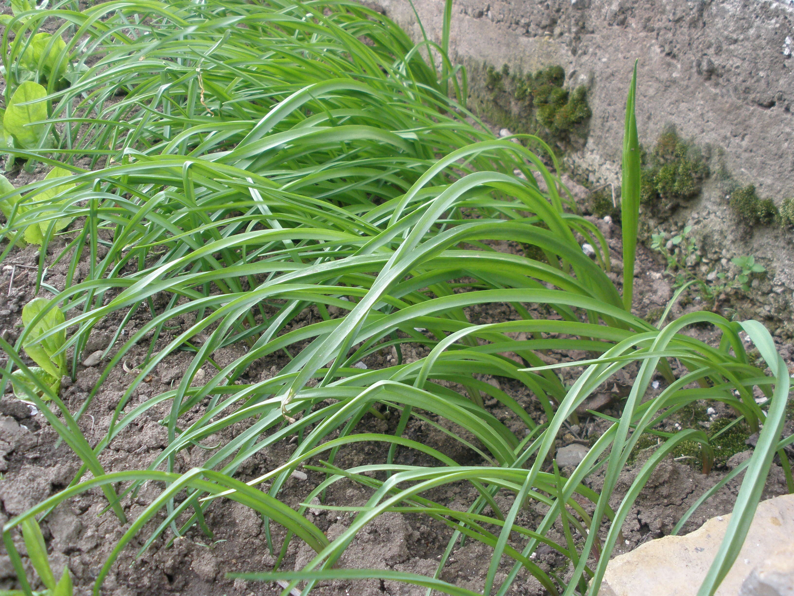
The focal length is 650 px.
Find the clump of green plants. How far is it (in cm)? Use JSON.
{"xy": [41, 349], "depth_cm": 53.3}
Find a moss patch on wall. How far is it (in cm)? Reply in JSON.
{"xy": [530, 103], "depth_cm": 82.9}
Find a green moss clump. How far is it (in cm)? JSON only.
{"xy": [672, 172], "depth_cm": 65.2}
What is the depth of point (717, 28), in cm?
58.2
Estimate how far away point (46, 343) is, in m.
0.540
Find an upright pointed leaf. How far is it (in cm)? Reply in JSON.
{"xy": [629, 191], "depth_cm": 53.3}
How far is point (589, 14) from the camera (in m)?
0.709
